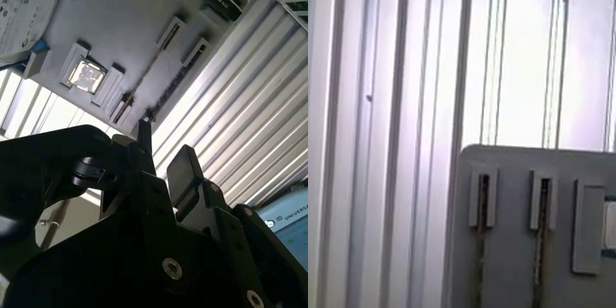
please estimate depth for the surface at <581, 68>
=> approximately 35.3 cm
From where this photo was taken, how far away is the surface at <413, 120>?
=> approximately 35.5 cm
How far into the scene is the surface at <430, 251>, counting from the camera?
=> approximately 34.7 cm
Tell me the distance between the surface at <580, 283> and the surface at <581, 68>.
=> approximately 13.5 cm
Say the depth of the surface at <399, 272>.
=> approximately 34.7 cm
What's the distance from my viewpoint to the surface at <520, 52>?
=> approximately 35.6 cm
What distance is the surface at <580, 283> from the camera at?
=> approximately 33.3 cm
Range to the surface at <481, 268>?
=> approximately 33.6 cm
